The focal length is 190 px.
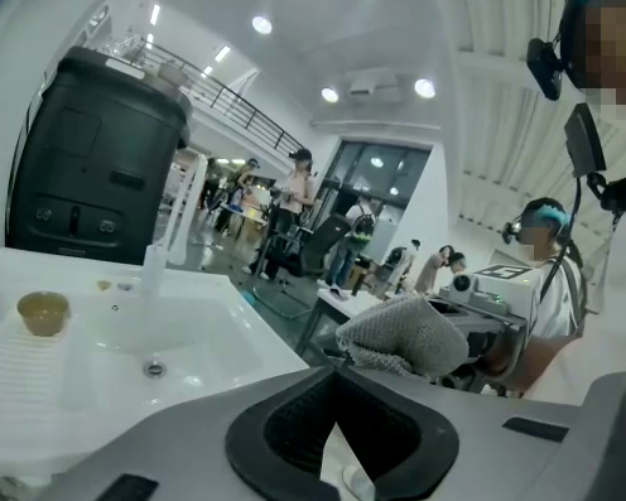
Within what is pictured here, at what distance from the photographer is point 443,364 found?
0.290 ft

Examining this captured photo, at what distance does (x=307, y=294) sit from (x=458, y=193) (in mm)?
3029

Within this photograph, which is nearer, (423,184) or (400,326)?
(400,326)

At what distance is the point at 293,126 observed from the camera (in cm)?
608.4

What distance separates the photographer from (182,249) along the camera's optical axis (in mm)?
285

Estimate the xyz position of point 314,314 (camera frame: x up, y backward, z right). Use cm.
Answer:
(-39.6, -113.8, 0.8)

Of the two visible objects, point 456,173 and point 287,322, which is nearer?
point 287,322

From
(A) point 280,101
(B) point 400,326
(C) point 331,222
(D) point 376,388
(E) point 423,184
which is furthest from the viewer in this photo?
(A) point 280,101

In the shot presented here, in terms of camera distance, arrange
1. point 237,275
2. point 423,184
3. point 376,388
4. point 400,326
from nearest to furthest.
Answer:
point 376,388 < point 400,326 < point 237,275 < point 423,184

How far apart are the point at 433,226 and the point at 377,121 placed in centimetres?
335.5

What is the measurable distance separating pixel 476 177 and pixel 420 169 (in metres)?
2.757

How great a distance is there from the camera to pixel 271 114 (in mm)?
5342

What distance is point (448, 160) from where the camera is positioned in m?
2.089

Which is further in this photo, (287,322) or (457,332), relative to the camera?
(287,322)

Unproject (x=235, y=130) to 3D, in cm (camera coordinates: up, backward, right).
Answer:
(326.8, -475.2, -211.7)

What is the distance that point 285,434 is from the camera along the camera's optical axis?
57 mm

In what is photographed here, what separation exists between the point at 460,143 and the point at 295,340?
8.673ft

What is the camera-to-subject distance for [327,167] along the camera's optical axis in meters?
6.438

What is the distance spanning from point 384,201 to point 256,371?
5634 millimetres

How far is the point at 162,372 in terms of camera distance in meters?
0.366

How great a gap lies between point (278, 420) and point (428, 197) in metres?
5.332

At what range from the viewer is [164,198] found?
11.585ft

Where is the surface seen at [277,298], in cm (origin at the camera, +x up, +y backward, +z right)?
(-50.0, -197.3, -38.4)
